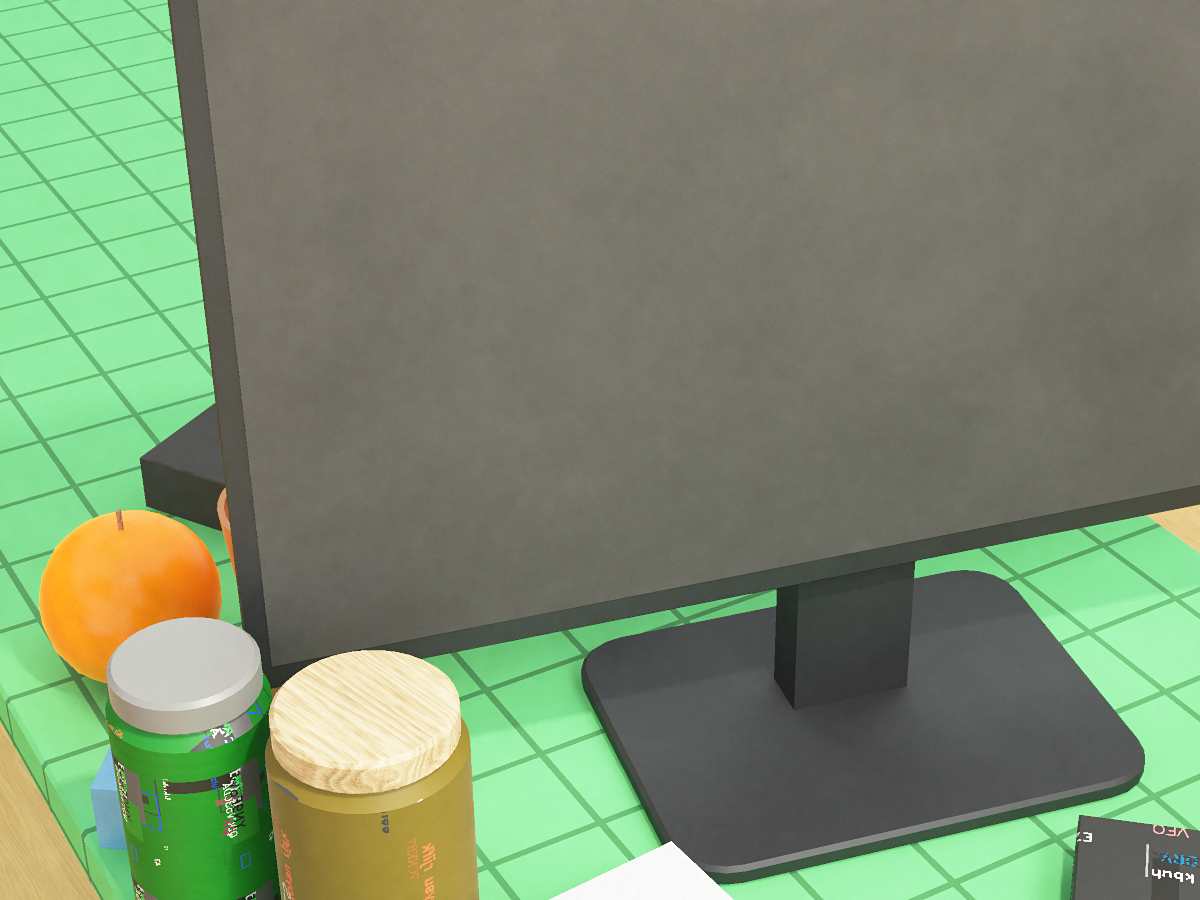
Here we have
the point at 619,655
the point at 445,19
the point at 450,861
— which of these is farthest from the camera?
the point at 619,655

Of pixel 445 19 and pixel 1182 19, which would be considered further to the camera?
pixel 1182 19

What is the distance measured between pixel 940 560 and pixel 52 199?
0.684 metres

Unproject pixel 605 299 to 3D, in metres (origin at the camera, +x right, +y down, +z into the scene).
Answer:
(0.002, -0.058, 0.892)

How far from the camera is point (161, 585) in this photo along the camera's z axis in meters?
1.042

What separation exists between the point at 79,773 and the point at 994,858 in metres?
0.401

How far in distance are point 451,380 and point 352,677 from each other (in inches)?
4.69

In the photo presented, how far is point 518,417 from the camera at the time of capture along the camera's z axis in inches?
35.73

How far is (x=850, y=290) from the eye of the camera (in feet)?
3.034

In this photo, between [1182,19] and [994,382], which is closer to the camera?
[1182,19]

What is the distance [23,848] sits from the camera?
81.77 inches

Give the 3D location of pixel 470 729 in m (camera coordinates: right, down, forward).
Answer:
(-0.059, 0.127, 1.051)

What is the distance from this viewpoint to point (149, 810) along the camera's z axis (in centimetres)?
88.6

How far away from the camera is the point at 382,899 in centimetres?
85.8

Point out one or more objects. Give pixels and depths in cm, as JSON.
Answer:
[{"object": "monitor", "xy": [708, 369], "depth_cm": 92.3}]

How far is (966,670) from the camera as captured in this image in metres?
1.067

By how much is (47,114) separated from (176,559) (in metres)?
0.693

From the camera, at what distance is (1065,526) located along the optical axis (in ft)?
3.361
